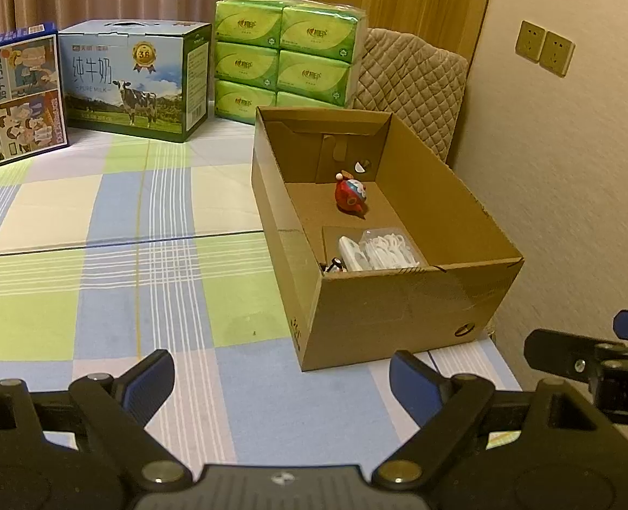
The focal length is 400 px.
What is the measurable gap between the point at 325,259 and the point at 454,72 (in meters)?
0.701

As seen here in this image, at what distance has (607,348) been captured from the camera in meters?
0.122

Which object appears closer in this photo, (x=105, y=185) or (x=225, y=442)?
(x=225, y=442)

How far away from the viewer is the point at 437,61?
0.874m

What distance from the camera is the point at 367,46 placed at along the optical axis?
2.660 ft

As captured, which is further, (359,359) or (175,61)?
(175,61)

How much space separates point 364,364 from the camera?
1.304ft

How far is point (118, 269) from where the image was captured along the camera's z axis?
17.25 inches

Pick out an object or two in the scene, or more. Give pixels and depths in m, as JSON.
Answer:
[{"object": "green-blue milk box", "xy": [132, 79], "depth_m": 0.595}, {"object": "open cardboard box", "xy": [401, 309], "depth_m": 0.349}, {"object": "red round toy", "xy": [351, 195], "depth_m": 0.561}]

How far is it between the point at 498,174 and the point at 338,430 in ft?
2.846

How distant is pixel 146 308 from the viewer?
1.325ft

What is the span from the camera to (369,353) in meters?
0.386

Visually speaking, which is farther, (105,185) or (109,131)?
(109,131)

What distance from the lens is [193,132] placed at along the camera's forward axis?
2.314 feet

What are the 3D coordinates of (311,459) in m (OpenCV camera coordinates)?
(0.000, 0.175, 0.313)

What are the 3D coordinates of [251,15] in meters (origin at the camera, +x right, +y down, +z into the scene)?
(-0.102, -0.421, 0.616)

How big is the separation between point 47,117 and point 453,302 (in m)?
0.680

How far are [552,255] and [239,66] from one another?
0.796m
